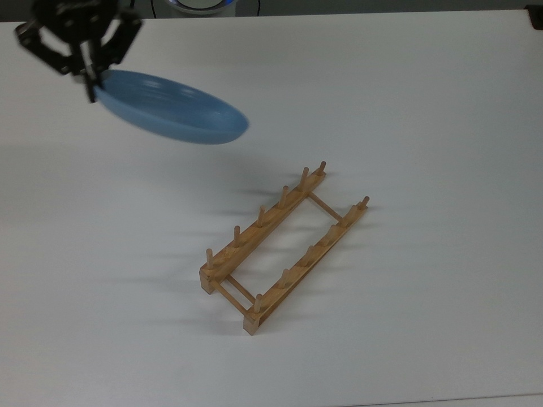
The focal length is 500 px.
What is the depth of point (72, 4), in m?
0.487
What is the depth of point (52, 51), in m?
0.527
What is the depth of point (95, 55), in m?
0.530
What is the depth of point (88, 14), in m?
0.499
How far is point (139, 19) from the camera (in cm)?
52.4
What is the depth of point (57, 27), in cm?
49.5
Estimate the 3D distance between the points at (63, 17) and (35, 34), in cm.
3.3
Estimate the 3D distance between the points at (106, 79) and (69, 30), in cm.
7.6
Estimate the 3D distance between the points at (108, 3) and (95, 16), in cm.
1.9
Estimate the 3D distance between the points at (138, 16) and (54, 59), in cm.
9.7
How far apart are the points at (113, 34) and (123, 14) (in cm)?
3.2
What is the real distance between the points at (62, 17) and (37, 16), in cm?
2.2
